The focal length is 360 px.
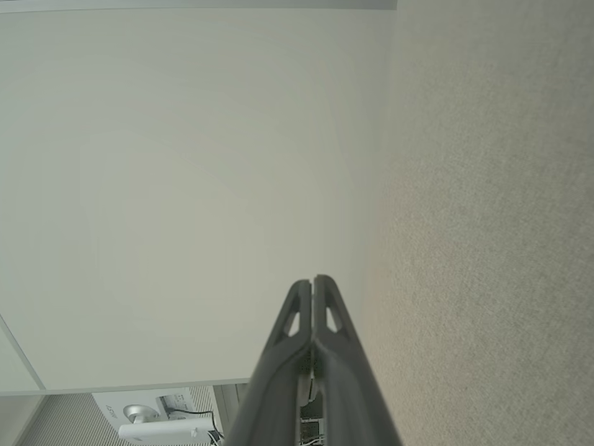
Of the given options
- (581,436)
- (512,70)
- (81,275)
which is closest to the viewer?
(581,436)

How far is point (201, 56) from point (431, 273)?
540mm

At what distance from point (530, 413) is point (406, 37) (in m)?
0.33

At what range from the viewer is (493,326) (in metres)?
0.20

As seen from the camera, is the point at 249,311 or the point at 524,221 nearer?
the point at 524,221

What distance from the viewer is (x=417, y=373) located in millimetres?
312

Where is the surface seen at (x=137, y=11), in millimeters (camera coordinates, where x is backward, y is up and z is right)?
(-583, 346, -261)

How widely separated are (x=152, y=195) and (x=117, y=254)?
6.40 inches

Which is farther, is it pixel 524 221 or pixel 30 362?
pixel 30 362

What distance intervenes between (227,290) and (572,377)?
752 millimetres

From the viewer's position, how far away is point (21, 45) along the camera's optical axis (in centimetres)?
58.4

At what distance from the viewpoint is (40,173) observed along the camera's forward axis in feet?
2.22

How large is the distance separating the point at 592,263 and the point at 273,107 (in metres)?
0.59

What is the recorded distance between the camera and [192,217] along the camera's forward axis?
75.0 cm

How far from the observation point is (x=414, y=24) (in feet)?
1.05

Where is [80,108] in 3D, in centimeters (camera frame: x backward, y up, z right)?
(-63.9, 20.5, -38.6)

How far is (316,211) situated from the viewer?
0.75 meters

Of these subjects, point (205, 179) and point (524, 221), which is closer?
point (524, 221)

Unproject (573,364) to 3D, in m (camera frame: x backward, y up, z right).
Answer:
(-0.150, -0.063, 0.123)

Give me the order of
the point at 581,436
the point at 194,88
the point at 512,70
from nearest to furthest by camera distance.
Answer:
1. the point at 581,436
2. the point at 512,70
3. the point at 194,88

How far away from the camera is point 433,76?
0.904 feet

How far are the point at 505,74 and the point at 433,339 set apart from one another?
0.19 metres

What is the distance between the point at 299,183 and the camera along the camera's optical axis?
28.38 inches
